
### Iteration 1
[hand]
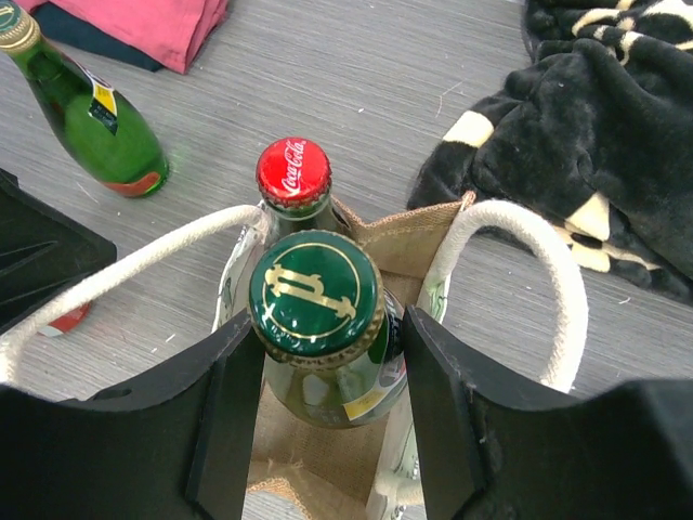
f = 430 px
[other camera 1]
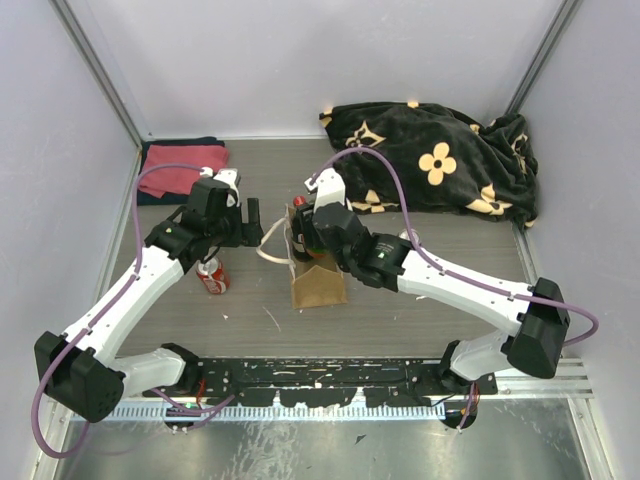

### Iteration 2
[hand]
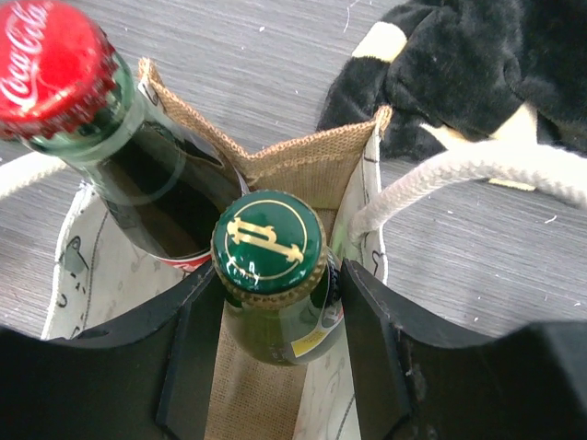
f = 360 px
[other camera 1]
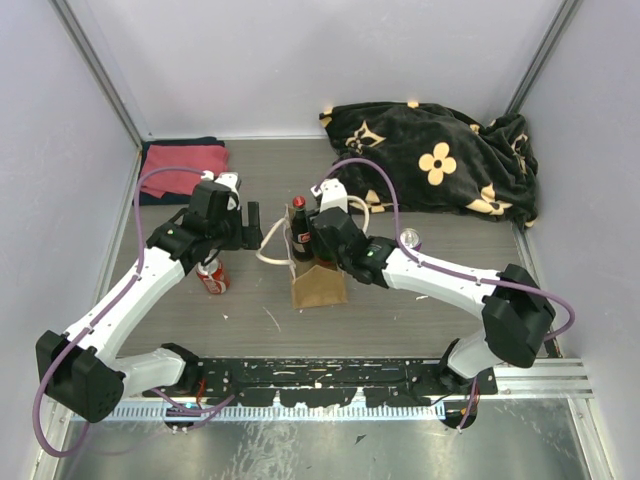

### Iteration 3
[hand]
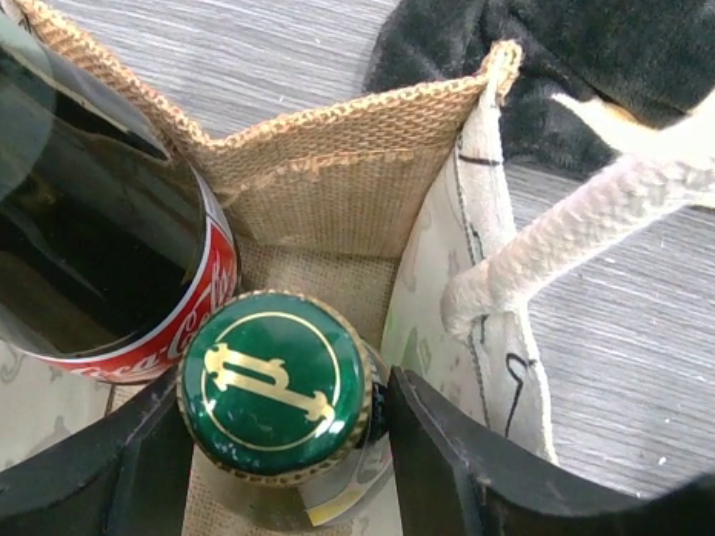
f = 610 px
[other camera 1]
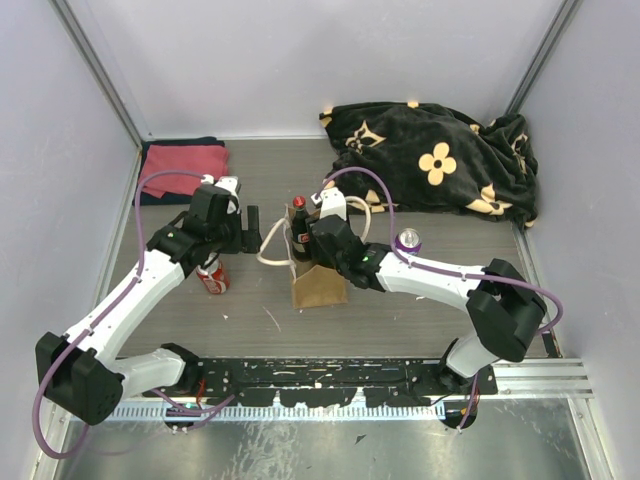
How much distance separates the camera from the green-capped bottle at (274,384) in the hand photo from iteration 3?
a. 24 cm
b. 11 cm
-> b
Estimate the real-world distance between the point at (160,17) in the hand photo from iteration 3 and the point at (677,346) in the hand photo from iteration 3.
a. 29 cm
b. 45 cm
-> a
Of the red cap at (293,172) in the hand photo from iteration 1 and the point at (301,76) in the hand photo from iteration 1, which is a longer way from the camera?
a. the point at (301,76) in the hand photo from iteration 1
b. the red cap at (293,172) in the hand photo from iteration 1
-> a
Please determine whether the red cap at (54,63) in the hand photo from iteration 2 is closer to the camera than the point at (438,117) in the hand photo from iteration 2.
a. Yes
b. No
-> a
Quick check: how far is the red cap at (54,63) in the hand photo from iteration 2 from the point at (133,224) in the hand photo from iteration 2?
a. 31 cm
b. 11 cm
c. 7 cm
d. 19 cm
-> c
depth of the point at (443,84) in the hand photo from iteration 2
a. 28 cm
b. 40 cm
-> a
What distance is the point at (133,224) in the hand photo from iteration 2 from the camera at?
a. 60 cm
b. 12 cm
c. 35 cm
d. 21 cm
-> b
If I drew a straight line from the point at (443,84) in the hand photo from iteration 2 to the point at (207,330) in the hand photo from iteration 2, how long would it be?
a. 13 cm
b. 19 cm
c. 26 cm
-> c
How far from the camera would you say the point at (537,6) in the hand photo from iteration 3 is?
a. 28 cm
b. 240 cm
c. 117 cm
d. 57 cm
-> a
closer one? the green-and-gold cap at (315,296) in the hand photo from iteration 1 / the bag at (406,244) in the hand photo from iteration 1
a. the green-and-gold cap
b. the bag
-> a
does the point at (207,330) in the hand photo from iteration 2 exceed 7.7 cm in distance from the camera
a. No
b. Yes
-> b
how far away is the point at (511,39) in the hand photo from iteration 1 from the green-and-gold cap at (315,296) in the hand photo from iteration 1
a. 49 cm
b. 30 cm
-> a
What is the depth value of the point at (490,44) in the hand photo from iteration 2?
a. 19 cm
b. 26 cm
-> b
